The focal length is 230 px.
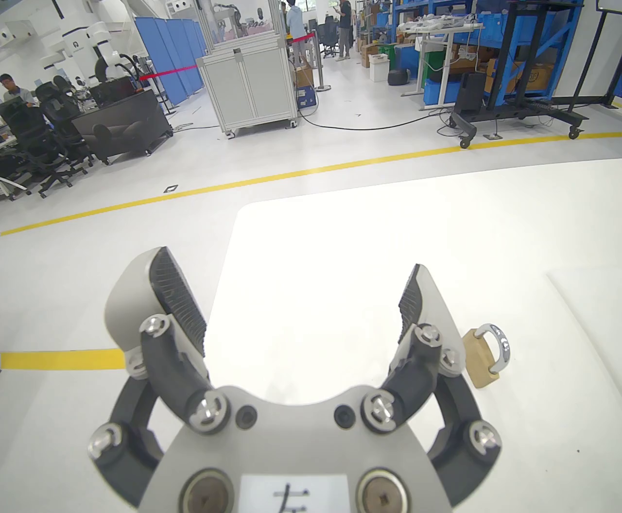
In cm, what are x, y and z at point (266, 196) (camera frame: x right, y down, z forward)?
(-27.3, -45.7, 176.9)

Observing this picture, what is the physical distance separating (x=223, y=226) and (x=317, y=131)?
1671 millimetres

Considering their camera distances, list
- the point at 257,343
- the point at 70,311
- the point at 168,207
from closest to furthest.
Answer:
the point at 257,343
the point at 70,311
the point at 168,207

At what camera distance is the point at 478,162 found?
1.619 m

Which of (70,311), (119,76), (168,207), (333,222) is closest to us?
(333,222)

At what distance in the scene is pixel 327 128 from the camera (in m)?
2.552

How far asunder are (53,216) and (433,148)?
3798 mm

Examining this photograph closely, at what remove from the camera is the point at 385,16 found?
4552 mm

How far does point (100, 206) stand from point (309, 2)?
23.262 ft

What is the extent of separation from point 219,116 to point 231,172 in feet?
3.431

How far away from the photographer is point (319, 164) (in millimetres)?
1988

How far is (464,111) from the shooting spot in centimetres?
186.8

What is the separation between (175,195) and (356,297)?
2.227m

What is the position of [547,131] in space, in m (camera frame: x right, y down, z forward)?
(2.090, -1.070, 1.782)

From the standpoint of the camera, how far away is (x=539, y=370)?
0.670ft

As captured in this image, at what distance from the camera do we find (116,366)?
1.002 meters

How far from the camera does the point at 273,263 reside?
359mm

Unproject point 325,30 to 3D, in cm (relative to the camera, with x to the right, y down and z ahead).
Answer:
(62.4, -606.9, 587.6)

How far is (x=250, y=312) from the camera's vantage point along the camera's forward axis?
1.010 ft

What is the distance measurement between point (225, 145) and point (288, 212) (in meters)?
2.748

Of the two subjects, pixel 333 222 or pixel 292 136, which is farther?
pixel 292 136

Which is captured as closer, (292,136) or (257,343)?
(257,343)

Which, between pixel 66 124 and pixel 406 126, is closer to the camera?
pixel 406 126
